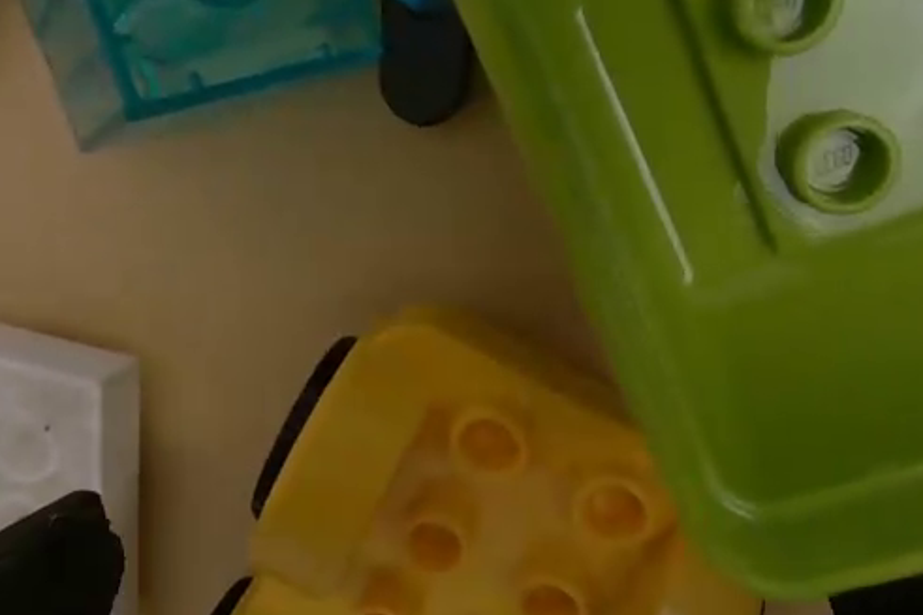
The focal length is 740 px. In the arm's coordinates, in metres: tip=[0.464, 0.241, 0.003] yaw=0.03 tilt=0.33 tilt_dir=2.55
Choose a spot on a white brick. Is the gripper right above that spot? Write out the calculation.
White brick: pixel (25, 414)
Where the gripper would land: (467, 536)
Error right in the image: about -0.070 m
Error up in the image: about 0.008 m
Image right, in the arm's axes = (cos(yaw), sin(yaw)) = (cos(0.03), sin(0.03)) = (1.000, 0.030)
Image up, in the arm's axes = (-sin(yaw), cos(yaw)) = (-0.030, 1.000)
Move = error right * image right + error up * image up = -0.070 * (1.000, 0.030) + 0.008 * (-0.030, 1.000) = (-0.070, 0.006) m
Target = tip + move = (0.464, 0.241) + (-0.070, 0.006) = (0.394, 0.247) m
Length of the move = sqrt((-0.070)^2 + 0.006^2) = 0.070 m
Lined up (within 0.02 m)? 0.070 >= 0.02, so no
